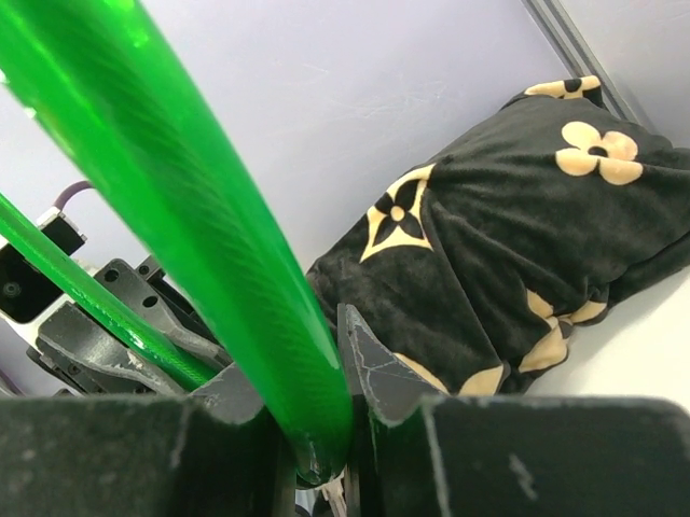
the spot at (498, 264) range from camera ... 53.2 centimetres
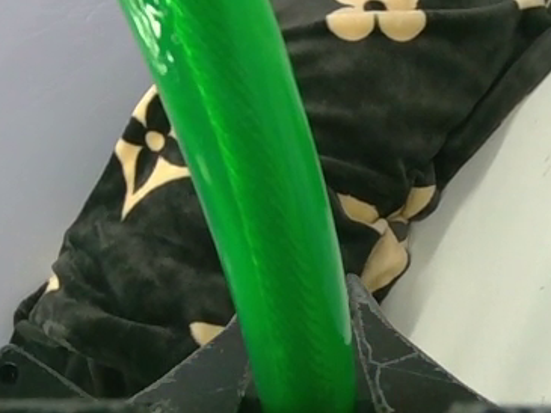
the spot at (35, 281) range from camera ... 75.5 centimetres
